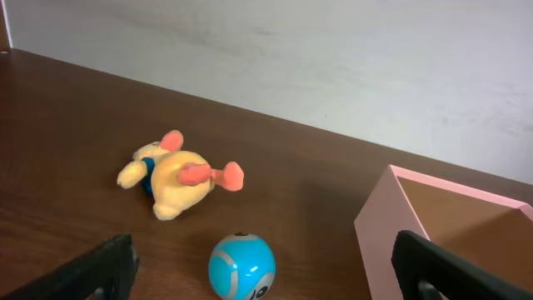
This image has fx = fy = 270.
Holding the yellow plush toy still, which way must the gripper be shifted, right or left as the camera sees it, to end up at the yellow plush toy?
Left.
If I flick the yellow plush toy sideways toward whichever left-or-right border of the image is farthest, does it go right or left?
Right.
